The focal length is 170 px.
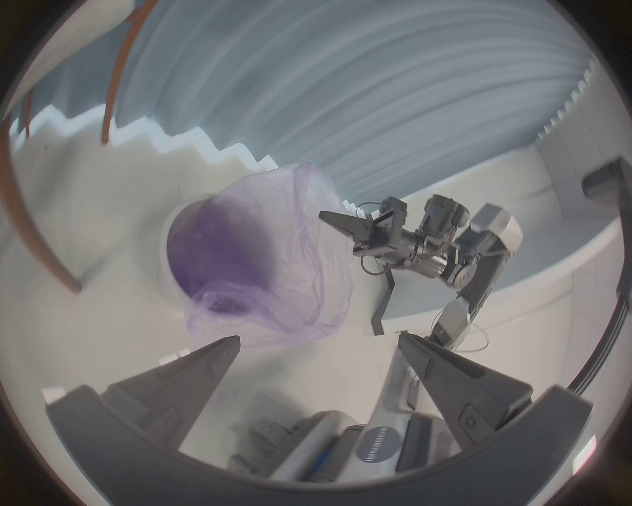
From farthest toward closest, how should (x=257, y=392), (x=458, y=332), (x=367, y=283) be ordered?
1. (x=367, y=283)
2. (x=257, y=392)
3. (x=458, y=332)

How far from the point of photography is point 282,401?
0.488 m

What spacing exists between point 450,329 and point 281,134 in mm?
925

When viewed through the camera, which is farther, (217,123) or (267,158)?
(267,158)

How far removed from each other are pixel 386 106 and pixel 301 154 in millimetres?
469

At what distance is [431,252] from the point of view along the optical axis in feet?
0.822

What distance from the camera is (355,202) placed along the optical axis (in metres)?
1.640

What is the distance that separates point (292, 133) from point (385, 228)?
2.187 ft

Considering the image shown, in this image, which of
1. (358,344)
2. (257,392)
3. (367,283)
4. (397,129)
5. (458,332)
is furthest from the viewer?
(367,283)

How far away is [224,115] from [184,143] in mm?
187

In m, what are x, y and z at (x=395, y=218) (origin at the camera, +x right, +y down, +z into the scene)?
(0.105, -0.046, 0.210)

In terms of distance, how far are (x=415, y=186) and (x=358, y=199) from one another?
2.279 ft

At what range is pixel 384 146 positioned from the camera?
2.791 feet

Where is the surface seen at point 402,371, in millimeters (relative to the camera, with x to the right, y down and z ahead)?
(230, 314, 367)

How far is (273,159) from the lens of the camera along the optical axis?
777 mm

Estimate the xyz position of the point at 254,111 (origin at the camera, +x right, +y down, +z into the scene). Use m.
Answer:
(-0.215, -0.501, 0.470)

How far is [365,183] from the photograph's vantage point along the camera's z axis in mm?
1292

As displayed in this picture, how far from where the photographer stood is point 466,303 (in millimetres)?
339

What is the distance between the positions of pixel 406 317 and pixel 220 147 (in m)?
1.557

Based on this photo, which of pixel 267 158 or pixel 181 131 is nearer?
pixel 181 131

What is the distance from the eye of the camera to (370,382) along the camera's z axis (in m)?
0.983

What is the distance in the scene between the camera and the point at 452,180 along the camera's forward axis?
1.597 m
